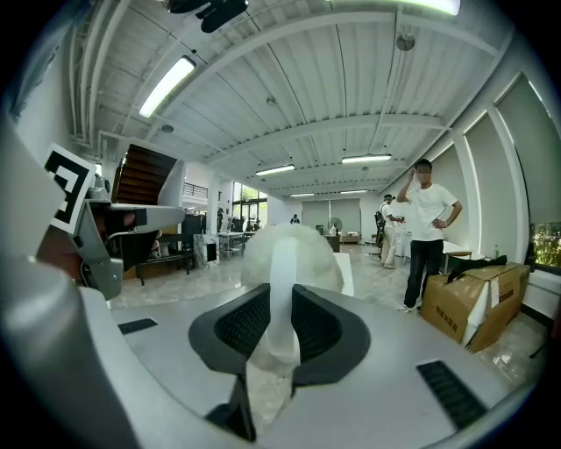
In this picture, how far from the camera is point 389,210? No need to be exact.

About 270 centimetres.

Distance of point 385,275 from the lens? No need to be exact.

About 219 centimetres.

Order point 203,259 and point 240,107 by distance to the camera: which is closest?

Point 240,107.

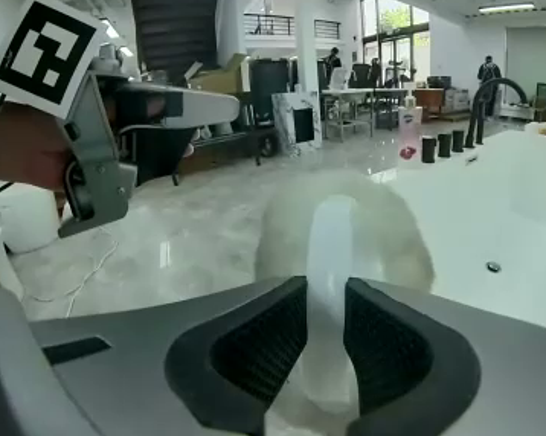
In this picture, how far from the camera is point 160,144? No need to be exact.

About 22 centimetres.

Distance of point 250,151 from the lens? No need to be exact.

About 313 centimetres.

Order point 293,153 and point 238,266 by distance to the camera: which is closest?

Point 238,266.

